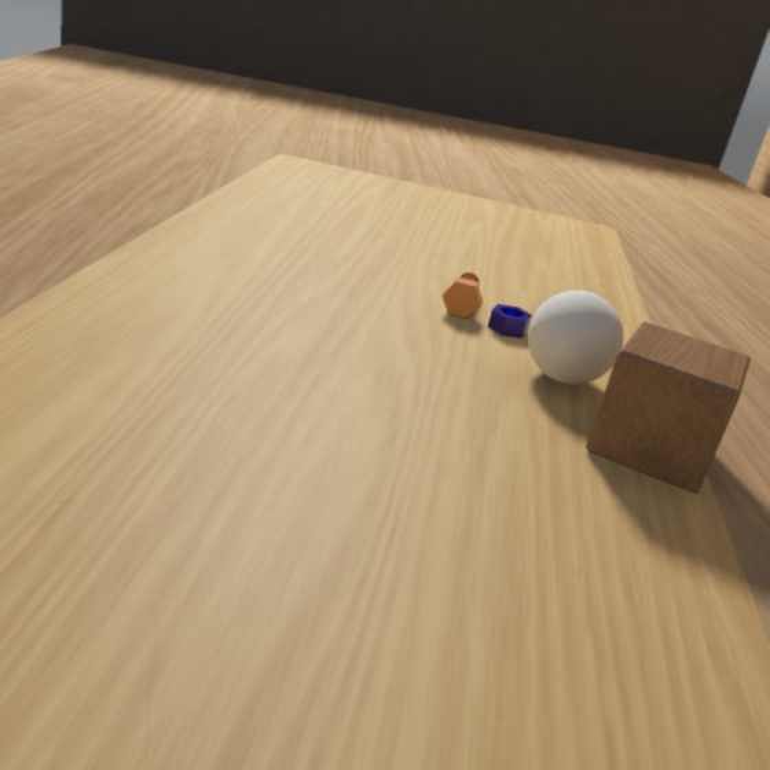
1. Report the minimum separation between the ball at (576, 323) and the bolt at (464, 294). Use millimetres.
45
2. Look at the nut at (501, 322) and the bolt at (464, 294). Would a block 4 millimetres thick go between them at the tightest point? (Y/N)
Y
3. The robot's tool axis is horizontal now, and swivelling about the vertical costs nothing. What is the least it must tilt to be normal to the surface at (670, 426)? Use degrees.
0
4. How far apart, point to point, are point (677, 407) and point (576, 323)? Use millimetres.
68
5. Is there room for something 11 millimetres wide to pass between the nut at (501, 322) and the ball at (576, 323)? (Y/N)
Y
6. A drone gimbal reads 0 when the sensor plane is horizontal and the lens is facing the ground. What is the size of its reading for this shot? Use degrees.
64
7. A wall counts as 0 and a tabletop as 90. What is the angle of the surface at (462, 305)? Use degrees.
0
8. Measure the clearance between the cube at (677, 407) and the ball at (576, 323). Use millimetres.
11
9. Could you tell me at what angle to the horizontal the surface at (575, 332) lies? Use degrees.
64
